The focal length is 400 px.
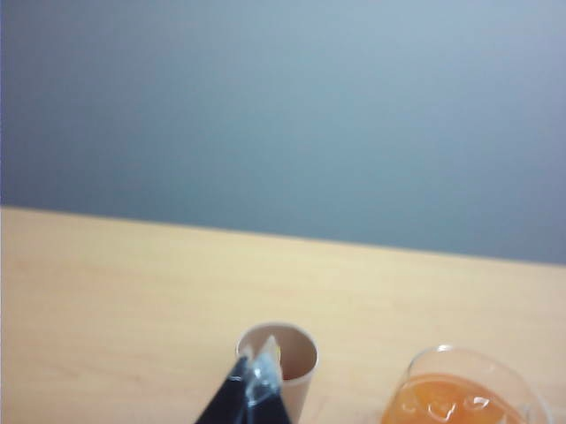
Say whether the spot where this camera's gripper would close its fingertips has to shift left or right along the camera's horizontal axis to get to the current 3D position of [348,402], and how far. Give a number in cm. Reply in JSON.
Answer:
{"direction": "right", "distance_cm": 7.1}

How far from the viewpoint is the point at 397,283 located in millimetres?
655

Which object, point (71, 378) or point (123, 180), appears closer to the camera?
point (71, 378)

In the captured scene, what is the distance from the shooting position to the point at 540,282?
70.8cm

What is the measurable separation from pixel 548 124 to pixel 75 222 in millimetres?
846

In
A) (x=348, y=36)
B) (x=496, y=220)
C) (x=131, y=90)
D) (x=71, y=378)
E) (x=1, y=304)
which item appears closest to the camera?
(x=71, y=378)

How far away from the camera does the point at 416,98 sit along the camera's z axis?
2.171 feet

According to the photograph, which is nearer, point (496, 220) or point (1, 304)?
point (1, 304)

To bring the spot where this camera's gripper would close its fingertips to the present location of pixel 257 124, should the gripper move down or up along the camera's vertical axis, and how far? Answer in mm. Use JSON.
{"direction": "up", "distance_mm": 192}

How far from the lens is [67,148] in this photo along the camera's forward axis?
73.3 cm

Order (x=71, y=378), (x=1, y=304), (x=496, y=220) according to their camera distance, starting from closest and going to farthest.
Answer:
(x=71, y=378), (x=1, y=304), (x=496, y=220)

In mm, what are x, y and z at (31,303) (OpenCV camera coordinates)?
(-336, 117, 523)

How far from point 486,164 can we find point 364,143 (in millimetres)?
215

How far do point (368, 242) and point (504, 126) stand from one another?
0.999ft

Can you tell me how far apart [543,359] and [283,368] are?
35.3 cm

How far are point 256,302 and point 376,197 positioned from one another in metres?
0.304

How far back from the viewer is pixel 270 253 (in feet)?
2.319

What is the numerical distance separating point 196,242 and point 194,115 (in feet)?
0.733

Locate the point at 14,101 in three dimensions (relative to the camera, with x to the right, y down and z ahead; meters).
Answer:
(-0.483, -0.196, 0.705)

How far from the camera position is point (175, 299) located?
0.558m

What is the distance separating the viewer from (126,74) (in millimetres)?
676

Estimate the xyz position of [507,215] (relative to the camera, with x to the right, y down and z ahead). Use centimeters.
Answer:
(39.4, 0.4, 73.5)

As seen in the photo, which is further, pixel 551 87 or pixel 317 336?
pixel 551 87

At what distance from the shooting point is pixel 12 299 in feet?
1.730

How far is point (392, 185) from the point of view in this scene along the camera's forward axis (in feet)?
2.367

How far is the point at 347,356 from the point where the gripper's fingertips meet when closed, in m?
0.424

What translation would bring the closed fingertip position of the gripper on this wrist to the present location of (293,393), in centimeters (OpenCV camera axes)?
(1.1, 11.0, 23.6)
